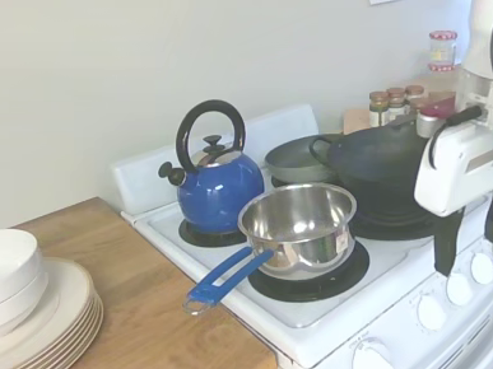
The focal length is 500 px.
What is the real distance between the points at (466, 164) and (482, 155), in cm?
2.4
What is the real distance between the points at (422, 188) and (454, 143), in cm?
5.7
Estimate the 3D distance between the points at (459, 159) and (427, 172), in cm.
3.2
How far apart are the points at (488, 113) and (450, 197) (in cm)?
8.7
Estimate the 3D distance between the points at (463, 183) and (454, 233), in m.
0.070
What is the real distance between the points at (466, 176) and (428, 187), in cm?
3.9
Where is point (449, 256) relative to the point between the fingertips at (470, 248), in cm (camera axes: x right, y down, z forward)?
-3.5, 0.1, -3.9
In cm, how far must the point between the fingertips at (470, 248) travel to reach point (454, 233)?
7.7
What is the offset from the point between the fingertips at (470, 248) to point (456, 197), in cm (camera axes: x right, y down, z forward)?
-4.5, -6.9, -10.3
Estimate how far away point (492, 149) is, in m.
0.495
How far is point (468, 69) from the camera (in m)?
0.484
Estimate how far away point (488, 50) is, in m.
0.455
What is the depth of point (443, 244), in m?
0.541
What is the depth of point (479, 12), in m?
0.451
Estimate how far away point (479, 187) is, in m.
0.500
